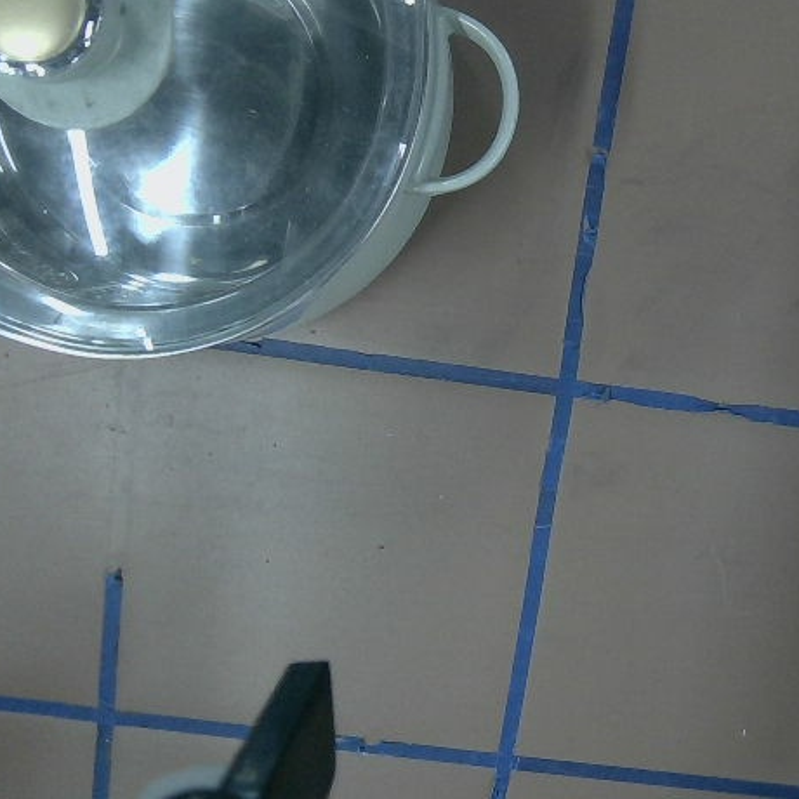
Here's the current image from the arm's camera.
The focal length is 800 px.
Which of the lid located at (183, 143) or the pot handle located at (461, 25) would come nearer the other if slid rightward in the camera's view?
The lid

If the lid located at (183, 143) stays put and the pot handle located at (461, 25) is nudged so they separate, which way is the pot handle located at (461, 25) nudged, right or left, as the camera sees it?
Right

